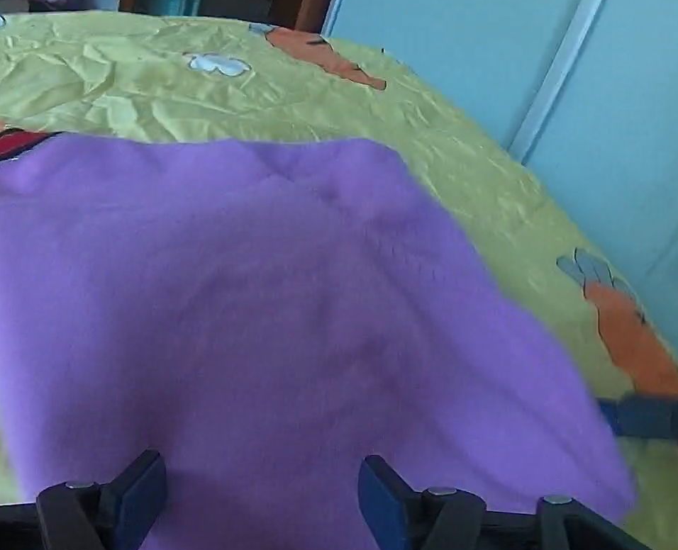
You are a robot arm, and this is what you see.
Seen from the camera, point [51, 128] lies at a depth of 31 centimeters.
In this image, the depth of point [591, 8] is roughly 65 centimeters.
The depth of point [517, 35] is 80 centimeters.
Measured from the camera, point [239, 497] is 15 centimeters away.
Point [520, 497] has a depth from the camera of 18 centimeters.
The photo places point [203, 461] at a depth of 15 centimeters.
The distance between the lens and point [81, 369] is 16 centimeters.
